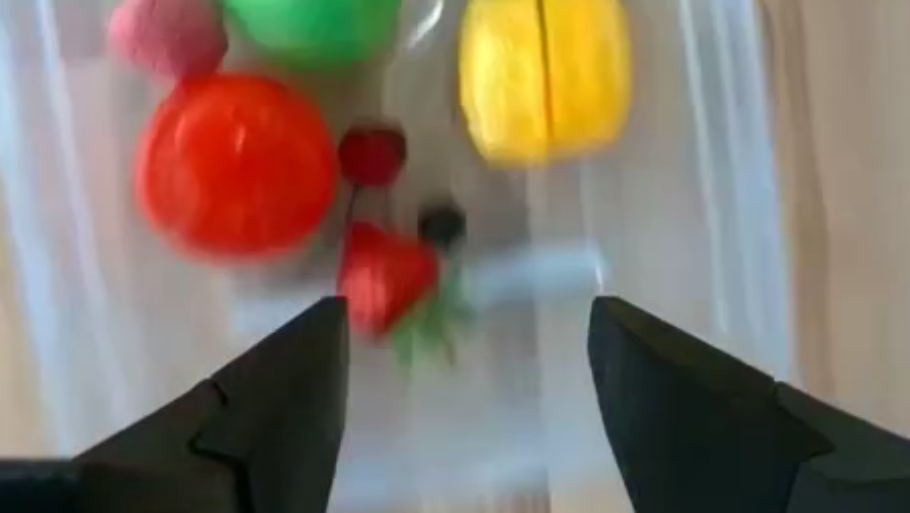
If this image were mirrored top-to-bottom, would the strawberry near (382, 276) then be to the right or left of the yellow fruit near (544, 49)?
Left.

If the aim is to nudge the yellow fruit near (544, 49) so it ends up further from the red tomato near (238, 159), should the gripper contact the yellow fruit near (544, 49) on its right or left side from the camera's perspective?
Left.

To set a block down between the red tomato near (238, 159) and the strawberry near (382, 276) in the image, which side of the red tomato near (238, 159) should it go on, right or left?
Right.

